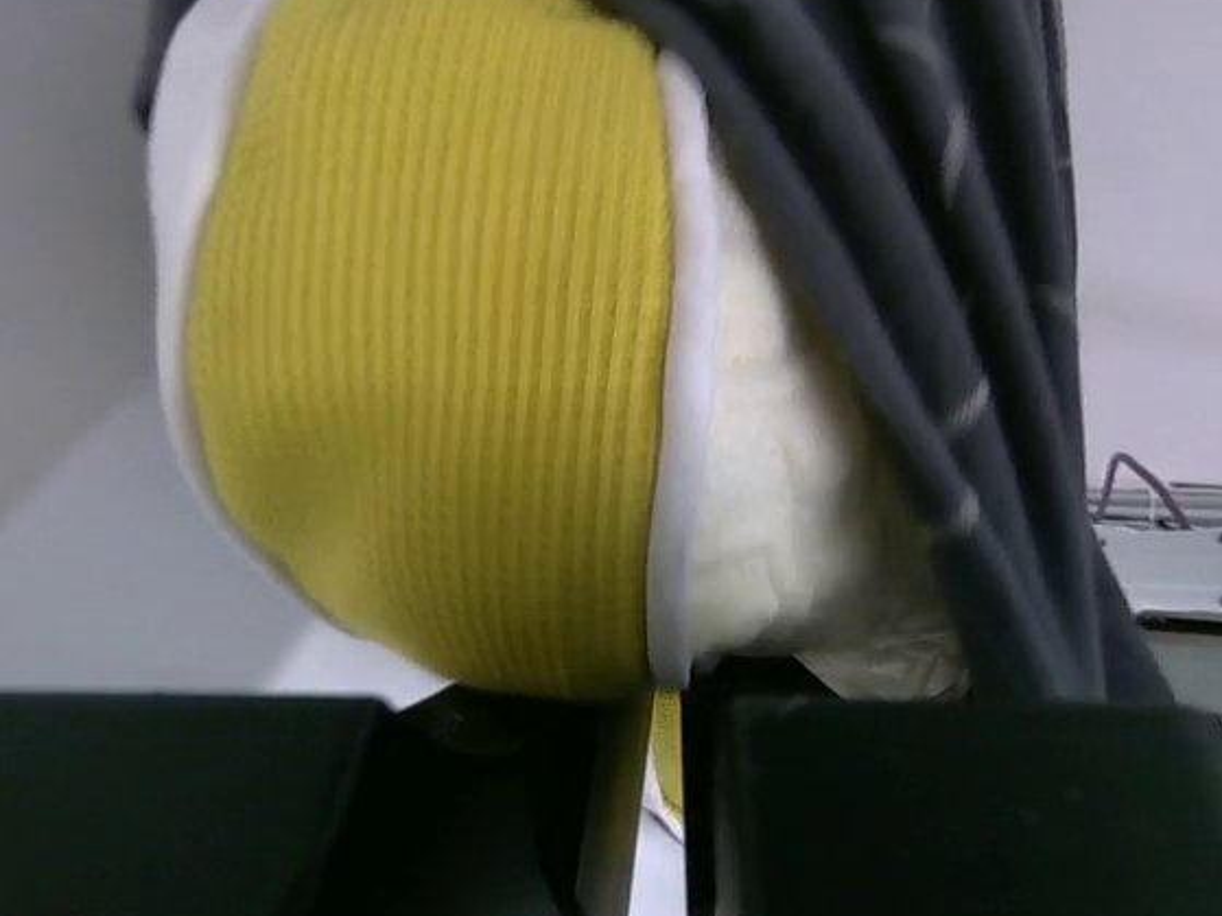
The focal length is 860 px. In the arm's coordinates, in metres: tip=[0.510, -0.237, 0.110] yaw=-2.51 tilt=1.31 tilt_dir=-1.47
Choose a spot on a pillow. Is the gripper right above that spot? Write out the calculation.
Pillow: pixel (438, 329)
Going straight down, the gripper lands at: (664, 563)
Error right in the picture: about -0.081 m
Error up in the picture: about 0.018 m
Picture right, in the arm's axes = (cos(yaw), sin(yaw)) = (cos(-2.51), sin(-2.51)) = (-0.807, -0.590)
Picture up, in the arm's axes = (-sin(yaw), cos(yaw)) = (0.590, -0.807)
Move = error right * picture right + error up * picture up = -0.081 * (-0.807, -0.590) + 0.018 * (0.590, -0.807) = (0.076, 0.033) m
New position = tip + move = (0.510, -0.237) + (0.076, 0.033) = (0.586, -0.204) m
Distance to move = sqrt(0.076^2 + 0.033^2) = 0.083 m
Lined up (within 0.02 m)? 0.083 >= 0.02, so no
